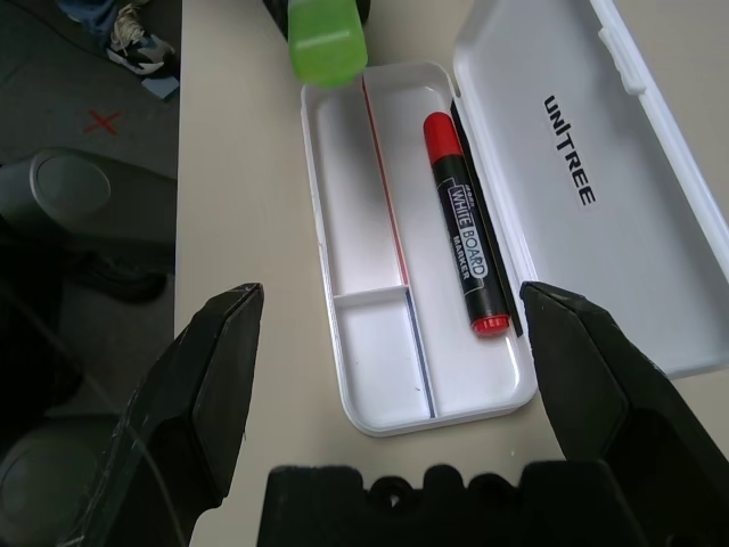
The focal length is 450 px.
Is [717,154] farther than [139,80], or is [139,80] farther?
[139,80]

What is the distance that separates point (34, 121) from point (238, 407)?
139.3 cm

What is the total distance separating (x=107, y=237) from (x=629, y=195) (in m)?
0.393

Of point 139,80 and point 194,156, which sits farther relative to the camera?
point 139,80

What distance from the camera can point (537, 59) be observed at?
0.201 meters

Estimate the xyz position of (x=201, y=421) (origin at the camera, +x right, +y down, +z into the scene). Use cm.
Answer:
(-2.7, 2.5, 7.6)

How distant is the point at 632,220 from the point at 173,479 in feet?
0.532

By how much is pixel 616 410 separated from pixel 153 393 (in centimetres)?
8.0

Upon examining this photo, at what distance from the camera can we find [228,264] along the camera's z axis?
0.735 ft

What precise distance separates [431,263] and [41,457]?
0.292 m

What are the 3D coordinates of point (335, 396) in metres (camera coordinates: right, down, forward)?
(-0.010, 0.055, 0.202)

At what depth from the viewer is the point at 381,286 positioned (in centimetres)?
21.7

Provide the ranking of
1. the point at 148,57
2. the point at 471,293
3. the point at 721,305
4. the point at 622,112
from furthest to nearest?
the point at 148,57 → the point at 471,293 → the point at 622,112 → the point at 721,305

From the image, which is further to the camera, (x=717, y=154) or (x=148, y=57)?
(x=148, y=57)

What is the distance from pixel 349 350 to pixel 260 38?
205 mm

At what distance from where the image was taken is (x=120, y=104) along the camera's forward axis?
3.849ft

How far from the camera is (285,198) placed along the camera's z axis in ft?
0.781

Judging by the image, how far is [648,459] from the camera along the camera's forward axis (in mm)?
74

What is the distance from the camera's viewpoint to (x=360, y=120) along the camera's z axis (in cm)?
25.2

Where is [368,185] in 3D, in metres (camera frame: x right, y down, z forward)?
(0.005, -0.047, 0.236)

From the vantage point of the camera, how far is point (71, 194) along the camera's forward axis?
0.366 metres

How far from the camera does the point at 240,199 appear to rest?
9.34 inches

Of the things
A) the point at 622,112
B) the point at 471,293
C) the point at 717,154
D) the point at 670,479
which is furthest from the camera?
the point at 717,154
